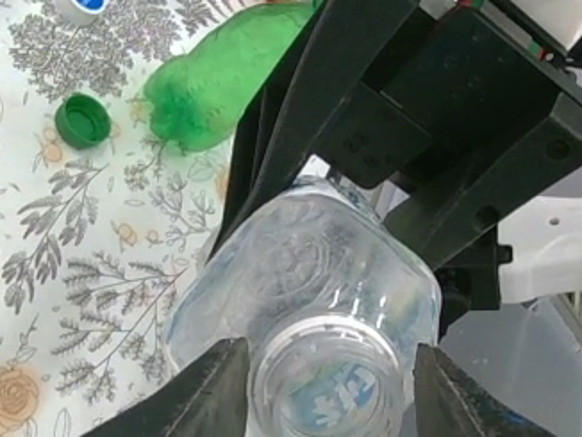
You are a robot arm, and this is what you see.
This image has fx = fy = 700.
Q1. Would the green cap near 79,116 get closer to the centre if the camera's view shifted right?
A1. no

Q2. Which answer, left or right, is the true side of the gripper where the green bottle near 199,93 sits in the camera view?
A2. left

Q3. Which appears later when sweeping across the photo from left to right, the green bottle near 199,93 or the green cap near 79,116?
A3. the green bottle

